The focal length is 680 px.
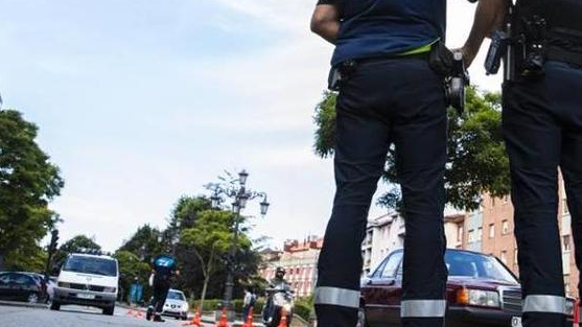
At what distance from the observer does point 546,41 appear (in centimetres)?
292

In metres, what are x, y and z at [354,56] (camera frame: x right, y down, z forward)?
(0.29, -0.48, 3.04)

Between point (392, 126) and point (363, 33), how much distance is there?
0.47 m

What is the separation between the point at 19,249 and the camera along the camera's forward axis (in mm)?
44351

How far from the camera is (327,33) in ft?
11.0

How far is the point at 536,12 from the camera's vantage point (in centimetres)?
303

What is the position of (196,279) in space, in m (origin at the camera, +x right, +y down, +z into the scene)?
(-9.07, 11.23, 67.08)

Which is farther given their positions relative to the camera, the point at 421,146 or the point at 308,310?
the point at 308,310

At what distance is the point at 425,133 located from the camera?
2901 mm

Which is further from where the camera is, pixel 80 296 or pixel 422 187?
pixel 80 296

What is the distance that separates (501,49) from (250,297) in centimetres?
2627

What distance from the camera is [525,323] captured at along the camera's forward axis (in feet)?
8.81

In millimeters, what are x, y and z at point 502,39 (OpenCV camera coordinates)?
(981, -577, 3074)

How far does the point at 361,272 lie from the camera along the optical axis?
2.86 m

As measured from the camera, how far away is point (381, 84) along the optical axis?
2.93 meters

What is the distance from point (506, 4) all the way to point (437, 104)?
26.1 inches

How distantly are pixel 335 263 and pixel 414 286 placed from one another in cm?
34

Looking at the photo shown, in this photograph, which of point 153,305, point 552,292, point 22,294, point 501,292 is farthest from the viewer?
point 22,294

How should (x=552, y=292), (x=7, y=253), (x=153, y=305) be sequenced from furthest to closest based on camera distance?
(x=7, y=253) → (x=153, y=305) → (x=552, y=292)

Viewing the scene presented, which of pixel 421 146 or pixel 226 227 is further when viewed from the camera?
pixel 226 227

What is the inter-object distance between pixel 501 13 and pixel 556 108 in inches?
21.7

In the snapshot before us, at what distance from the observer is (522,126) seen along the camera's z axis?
289 centimetres

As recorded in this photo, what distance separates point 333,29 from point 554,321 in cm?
168
